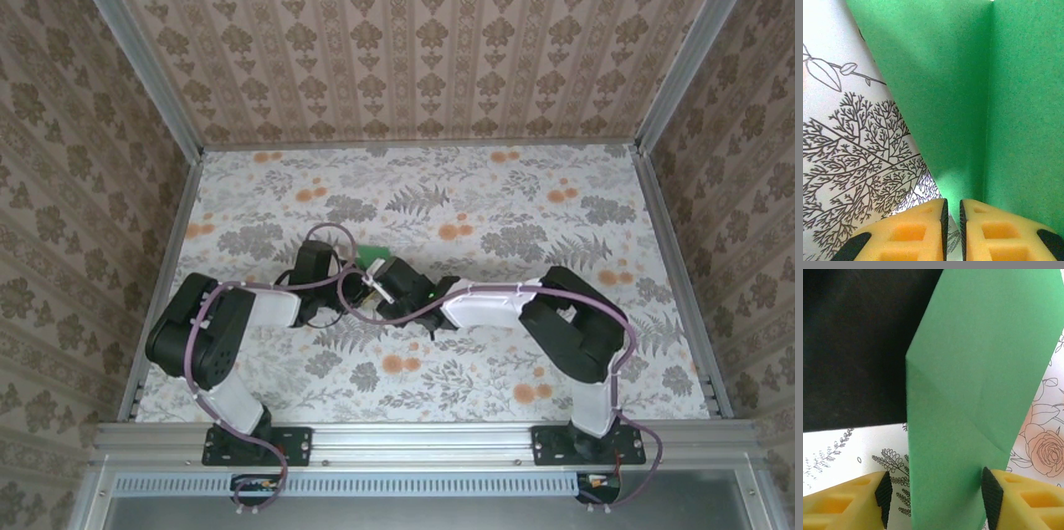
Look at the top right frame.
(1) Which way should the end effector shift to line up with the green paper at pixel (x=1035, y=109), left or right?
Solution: right
